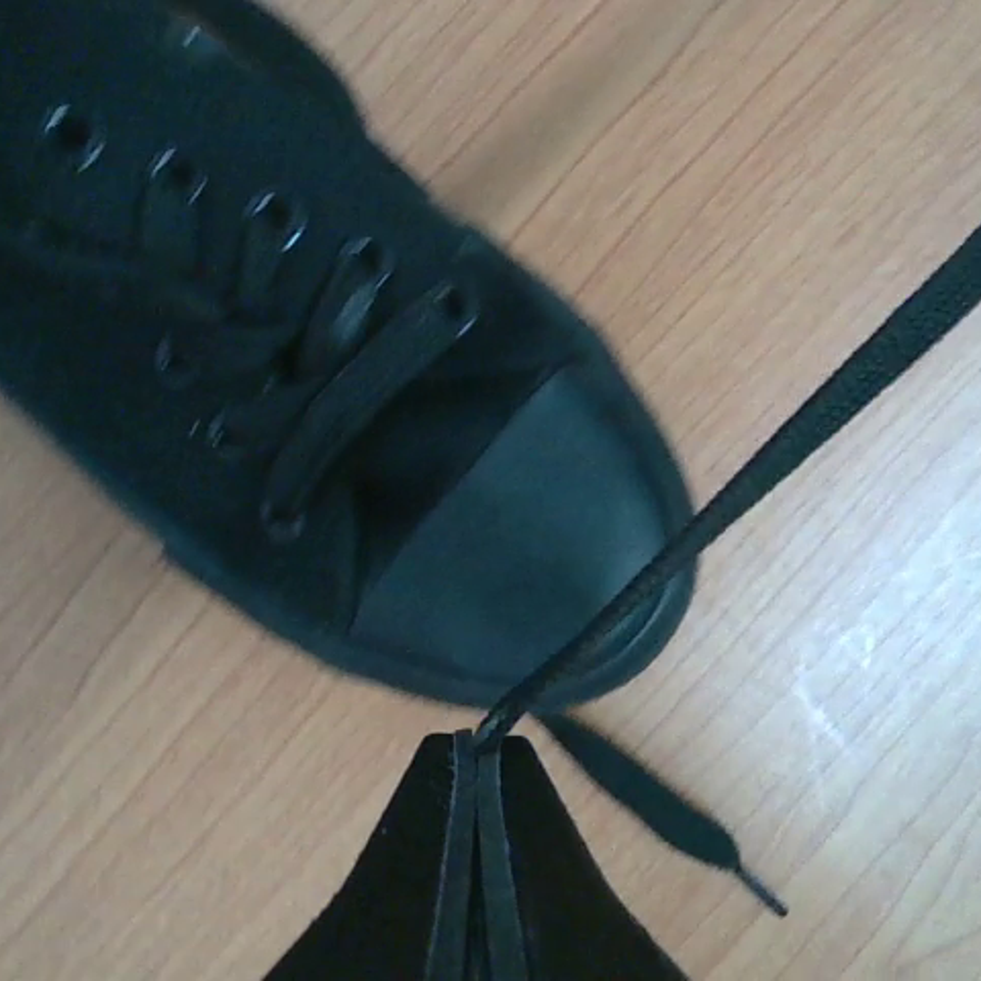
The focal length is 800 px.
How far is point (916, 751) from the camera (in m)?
0.185
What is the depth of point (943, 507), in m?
0.179
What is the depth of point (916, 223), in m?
0.173
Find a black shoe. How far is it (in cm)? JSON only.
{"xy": [133, 205], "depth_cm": 12.4}
